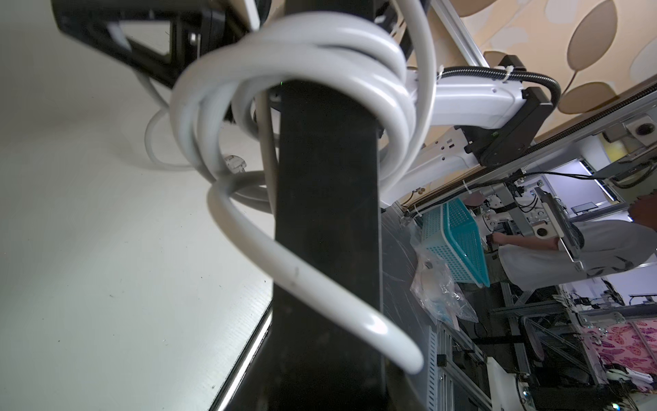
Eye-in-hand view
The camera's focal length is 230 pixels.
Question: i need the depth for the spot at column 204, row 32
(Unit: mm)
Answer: 168

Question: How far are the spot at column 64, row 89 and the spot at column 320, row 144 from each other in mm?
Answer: 487

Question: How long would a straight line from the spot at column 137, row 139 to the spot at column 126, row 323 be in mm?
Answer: 259

